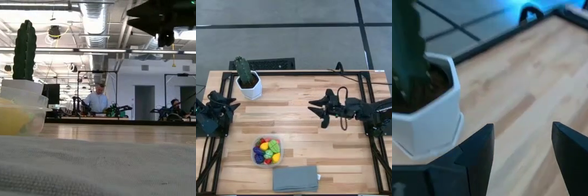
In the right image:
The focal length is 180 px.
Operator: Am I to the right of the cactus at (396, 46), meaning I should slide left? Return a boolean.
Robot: True
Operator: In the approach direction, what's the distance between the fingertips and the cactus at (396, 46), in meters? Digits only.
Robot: 0.093
